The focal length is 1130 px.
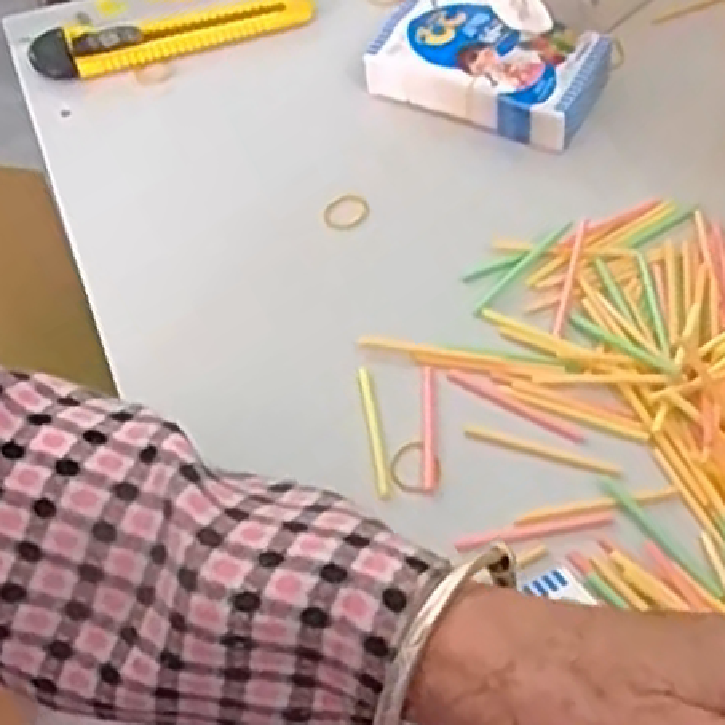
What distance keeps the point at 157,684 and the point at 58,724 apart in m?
0.812

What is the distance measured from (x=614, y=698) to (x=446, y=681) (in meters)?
0.042

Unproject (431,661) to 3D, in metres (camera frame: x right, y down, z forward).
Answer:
(0.016, 0.069, 0.255)

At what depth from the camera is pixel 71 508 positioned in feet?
0.990

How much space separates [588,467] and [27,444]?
0.215 meters

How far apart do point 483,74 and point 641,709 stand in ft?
1.263

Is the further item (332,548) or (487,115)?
(487,115)

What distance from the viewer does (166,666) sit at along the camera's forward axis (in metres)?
0.289

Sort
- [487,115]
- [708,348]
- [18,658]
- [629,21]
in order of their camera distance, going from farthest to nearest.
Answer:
1. [629,21]
2. [487,115]
3. [708,348]
4. [18,658]

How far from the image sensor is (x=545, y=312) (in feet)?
1.588

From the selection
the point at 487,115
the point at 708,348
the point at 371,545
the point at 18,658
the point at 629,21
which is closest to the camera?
the point at 371,545

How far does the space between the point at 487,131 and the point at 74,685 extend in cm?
34.8

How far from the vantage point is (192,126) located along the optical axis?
58.5cm

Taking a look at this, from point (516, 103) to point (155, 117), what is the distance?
0.599 ft

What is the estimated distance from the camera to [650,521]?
0.418 metres

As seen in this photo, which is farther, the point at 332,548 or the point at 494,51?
the point at 494,51

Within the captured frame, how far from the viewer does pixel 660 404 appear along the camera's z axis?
0.441 m

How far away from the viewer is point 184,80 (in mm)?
596

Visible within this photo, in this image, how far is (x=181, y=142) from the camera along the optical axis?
58.3cm

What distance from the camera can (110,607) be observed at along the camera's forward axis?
301 millimetres

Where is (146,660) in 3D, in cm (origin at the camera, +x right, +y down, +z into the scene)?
(-5.7, 7.8, 29.3)

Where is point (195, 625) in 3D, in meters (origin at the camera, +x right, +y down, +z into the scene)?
(-0.042, 0.066, 0.278)

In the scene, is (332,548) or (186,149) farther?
(186,149)
